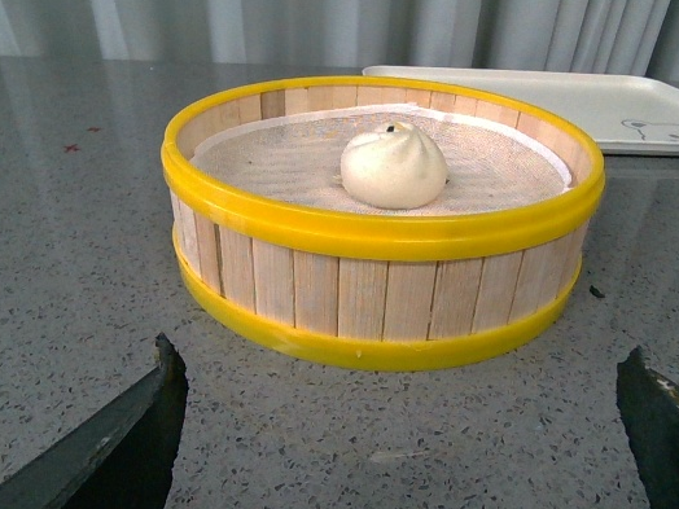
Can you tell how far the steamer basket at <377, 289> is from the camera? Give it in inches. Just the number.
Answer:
7.5
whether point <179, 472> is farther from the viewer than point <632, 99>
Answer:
Nope
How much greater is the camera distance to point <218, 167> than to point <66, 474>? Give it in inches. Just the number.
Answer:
9.0
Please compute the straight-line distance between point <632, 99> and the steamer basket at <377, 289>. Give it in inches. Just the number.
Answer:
23.6
